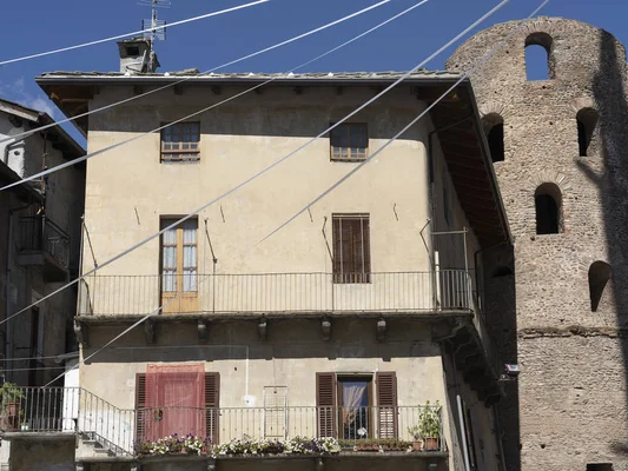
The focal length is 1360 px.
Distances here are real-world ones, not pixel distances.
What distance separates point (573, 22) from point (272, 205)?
2601cm

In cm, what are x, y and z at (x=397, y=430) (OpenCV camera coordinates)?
(182, 424, 2958)

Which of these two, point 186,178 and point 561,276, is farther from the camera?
point 561,276

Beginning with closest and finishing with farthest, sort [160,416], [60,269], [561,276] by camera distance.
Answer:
1. [160,416]
2. [60,269]
3. [561,276]

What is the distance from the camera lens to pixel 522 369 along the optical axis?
4948 centimetres

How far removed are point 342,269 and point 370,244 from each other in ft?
2.81

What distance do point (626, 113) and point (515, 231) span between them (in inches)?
271

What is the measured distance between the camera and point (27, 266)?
35.8 metres

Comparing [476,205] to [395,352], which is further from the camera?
[476,205]

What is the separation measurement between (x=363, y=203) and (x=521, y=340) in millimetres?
20155

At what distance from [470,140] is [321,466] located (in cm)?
1003

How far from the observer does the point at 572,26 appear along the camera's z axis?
53333mm

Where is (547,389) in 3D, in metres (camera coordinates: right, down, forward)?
(8.41, 5.55, 49.06)

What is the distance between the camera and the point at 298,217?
3100 cm

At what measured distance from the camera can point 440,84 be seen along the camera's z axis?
31.2 m

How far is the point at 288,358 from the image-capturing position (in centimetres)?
3030

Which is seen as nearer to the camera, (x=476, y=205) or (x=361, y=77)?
(x=361, y=77)

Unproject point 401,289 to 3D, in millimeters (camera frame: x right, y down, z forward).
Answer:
(1969, 1210, 30736)

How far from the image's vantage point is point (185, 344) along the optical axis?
3038 cm

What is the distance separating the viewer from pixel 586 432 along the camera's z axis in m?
48.5

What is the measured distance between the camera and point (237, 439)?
96.3 ft

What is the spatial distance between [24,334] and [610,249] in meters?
24.1

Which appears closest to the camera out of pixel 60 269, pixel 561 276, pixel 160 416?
pixel 160 416
